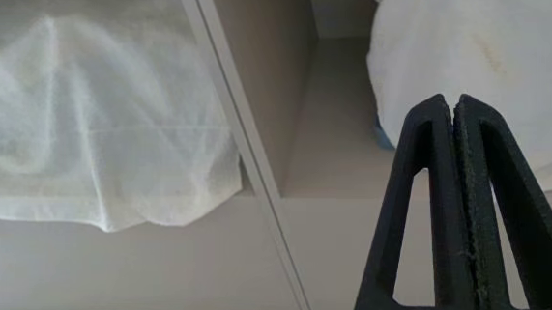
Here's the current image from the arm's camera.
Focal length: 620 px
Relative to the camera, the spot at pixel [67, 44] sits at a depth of 863 mm.
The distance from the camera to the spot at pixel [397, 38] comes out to 731 mm.
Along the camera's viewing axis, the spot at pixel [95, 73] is 874 mm out.
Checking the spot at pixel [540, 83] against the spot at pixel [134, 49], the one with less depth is the spot at pixel [540, 83].
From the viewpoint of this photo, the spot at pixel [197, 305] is 1157 mm away.
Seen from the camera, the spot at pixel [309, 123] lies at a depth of 950 mm.
